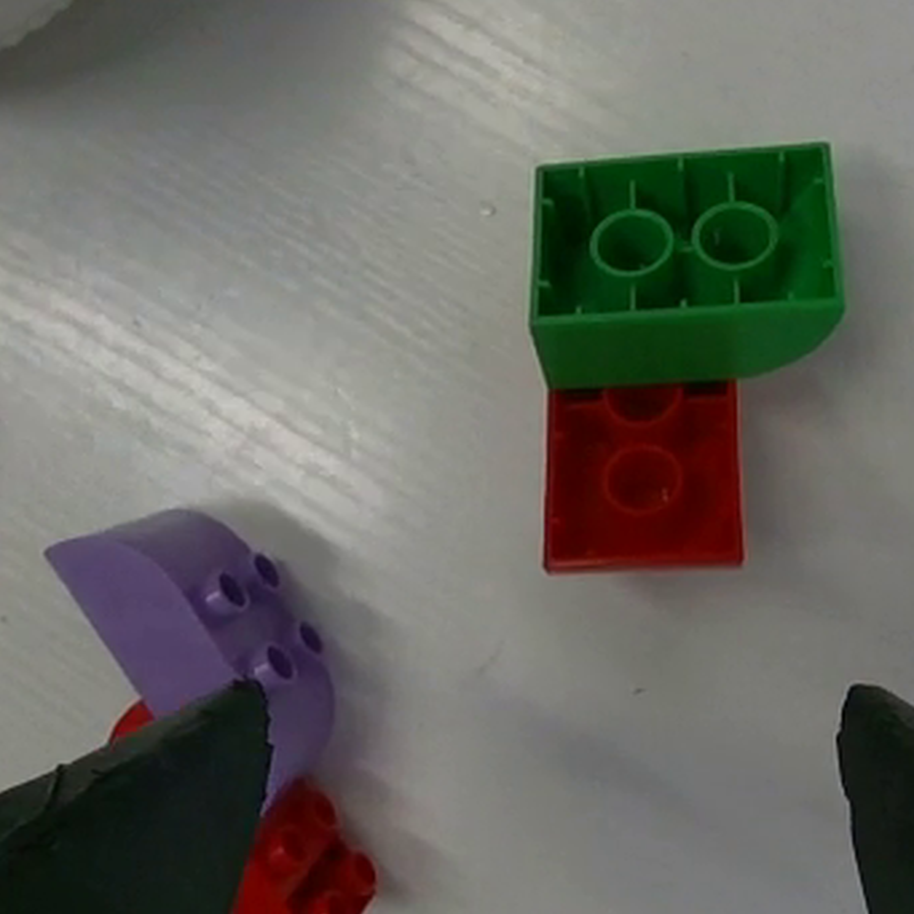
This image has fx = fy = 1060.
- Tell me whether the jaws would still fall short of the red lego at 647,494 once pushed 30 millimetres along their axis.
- Yes
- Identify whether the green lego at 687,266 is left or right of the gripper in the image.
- Right
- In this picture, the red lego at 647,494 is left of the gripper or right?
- Right
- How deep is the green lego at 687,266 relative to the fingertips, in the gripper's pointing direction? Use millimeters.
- Around 63 millimetres
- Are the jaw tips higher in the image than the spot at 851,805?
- Yes
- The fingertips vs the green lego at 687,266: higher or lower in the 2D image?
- Lower
